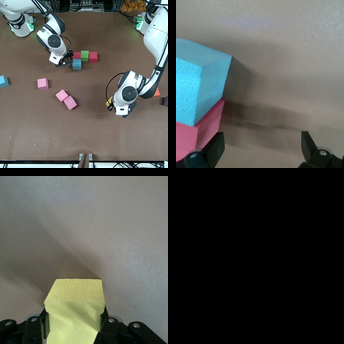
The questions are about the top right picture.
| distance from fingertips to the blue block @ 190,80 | 10 cm |
